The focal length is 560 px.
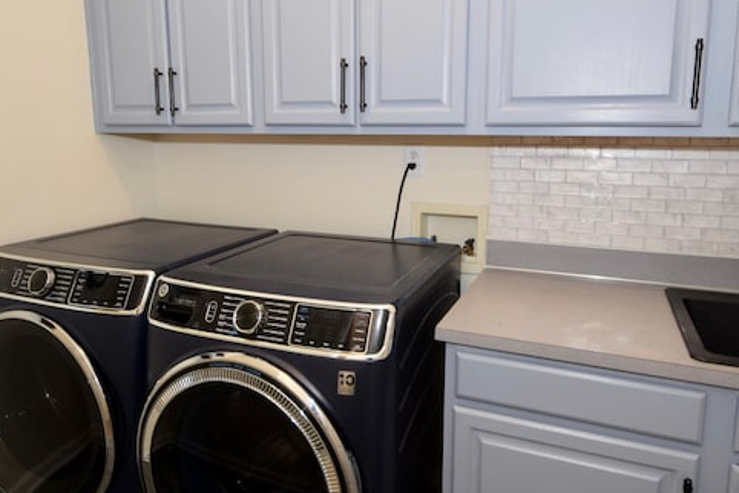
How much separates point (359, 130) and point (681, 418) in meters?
1.15

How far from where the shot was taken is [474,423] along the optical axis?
1.38 m

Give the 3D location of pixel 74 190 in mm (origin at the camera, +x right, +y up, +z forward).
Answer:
(-1109, 210, 2164)

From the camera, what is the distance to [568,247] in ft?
5.83

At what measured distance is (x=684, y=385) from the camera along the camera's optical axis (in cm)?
115

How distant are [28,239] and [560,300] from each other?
5.93 ft

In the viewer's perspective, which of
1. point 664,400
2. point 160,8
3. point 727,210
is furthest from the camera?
point 160,8

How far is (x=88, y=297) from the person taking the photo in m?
1.59

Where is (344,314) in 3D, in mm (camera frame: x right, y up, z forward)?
(-58, -159, 1302)

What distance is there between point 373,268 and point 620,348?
2.26ft

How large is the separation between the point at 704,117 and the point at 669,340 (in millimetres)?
553

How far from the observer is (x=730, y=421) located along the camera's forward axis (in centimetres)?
113

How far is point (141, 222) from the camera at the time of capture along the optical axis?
7.71ft

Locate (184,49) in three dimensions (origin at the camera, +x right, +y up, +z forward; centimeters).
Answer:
(-62, 66, 192)

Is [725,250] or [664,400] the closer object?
[664,400]

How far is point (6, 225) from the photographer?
195 cm

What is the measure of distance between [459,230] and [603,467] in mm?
941

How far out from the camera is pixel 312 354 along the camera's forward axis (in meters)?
1.29

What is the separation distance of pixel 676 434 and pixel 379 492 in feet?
2.23

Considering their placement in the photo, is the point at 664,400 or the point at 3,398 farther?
the point at 3,398

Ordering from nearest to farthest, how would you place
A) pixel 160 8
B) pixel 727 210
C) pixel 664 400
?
1. pixel 664 400
2. pixel 727 210
3. pixel 160 8

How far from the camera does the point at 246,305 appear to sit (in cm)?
140
